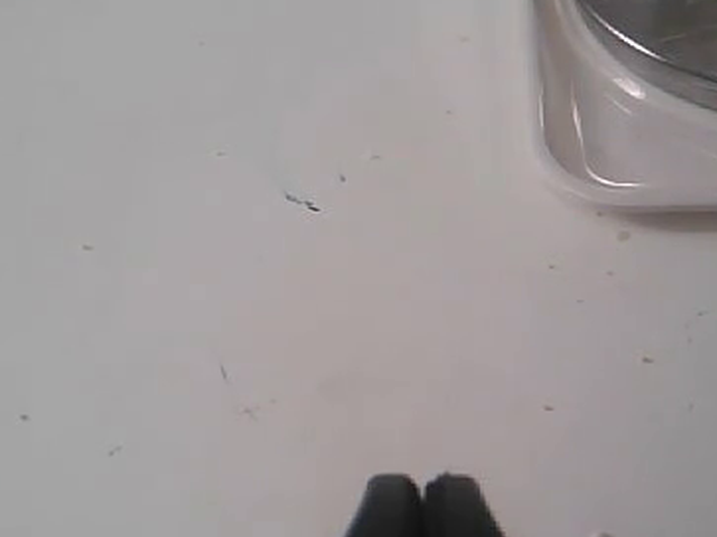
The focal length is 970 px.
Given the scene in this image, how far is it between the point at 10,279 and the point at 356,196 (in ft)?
0.358

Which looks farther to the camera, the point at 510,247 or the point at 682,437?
the point at 510,247

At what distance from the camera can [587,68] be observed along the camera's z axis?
347 mm

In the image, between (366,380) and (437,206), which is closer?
(366,380)

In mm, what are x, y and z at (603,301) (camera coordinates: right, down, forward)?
(71, 9, 277)

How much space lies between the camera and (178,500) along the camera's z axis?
0.244 meters

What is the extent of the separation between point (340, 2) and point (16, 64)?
0.127 meters

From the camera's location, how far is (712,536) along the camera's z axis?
22.4cm

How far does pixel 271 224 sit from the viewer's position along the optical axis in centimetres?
31.1

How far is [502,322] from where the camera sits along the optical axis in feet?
0.901

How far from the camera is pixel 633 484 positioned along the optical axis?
235 mm

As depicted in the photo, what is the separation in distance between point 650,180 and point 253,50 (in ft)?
0.525

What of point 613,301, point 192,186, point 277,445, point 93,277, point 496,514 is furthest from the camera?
point 192,186

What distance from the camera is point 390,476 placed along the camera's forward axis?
24.2 cm

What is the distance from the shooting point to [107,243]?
12.23 inches

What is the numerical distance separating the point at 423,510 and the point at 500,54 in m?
0.283

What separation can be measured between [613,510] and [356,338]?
0.280 feet

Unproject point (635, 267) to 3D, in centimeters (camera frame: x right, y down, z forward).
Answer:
(8.2, 0.0, 28.4)

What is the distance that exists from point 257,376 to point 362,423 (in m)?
0.034

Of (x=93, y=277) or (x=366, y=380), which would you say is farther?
(x=93, y=277)

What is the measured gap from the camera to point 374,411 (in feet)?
0.844

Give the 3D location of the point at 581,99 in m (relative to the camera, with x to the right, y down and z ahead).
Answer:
(0.078, -0.059, 0.337)

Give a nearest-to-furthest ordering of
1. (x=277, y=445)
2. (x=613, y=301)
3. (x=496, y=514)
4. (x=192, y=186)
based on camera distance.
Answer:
1. (x=496, y=514)
2. (x=277, y=445)
3. (x=613, y=301)
4. (x=192, y=186)
